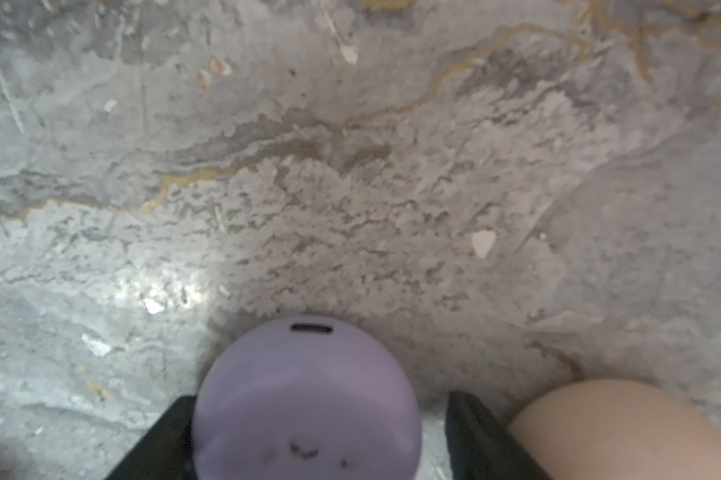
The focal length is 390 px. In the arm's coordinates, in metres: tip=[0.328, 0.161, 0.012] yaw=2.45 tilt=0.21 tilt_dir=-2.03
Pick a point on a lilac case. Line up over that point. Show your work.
Lilac case: pixel (307, 429)
Where the gripper would land: (332, 415)
Offset right in the image ≈ -0.004 m
Offset up in the image ≈ 0.014 m, ignoring height (the point only appears below the landing spot because of the viewpoint)
Image right, in the arm's axes = (cos(yaw), sin(yaw)) = (cos(2.45), sin(2.45)) = (-0.770, 0.638)
Image up, in the arm's axes = (-sin(yaw), cos(yaw)) = (-0.638, -0.770)
Move = offset right × image right + offset up × image up = -0.004 × (-0.770, 0.638) + 0.014 × (-0.638, -0.770) = (-0.006, -0.013) m
Goal = tip + move = (0.328, 0.161) + (-0.006, -0.013) = (0.322, 0.148) m
Length of the move = √((-0.006)² + (-0.013)²) = 0.014 m
Lined up before moving (within 0.02 m)? 0.014 < 0.02, so yes
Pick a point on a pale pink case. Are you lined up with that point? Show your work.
Pale pink case: pixel (631, 458)
Where the gripper would land: (332, 415)
Offset right in the image ≈ 0.059 m
Offset up in the image ≈ 0.009 m, ignoring height (the point only appears below the landing spot because of the viewpoint)
Image right, in the arm's axes = (cos(yaw), sin(yaw)) = (cos(2.45), sin(2.45)) = (-0.770, 0.638)
Image up, in the arm's axes = (-sin(yaw), cos(yaw)) = (-0.638, -0.770)
Move = offset right × image right + offset up × image up = 0.059 × (-0.770, 0.638) + 0.009 × (-0.638, -0.770) = (-0.051, 0.031) m
Goal = tip + move = (0.328, 0.161) + (-0.051, 0.031) = (0.277, 0.192) m
Length of the move = √((-0.051)² + 0.031²) = 0.060 m
Lined up (within 0.02 m)? 0.060 ≥ 0.02, so no
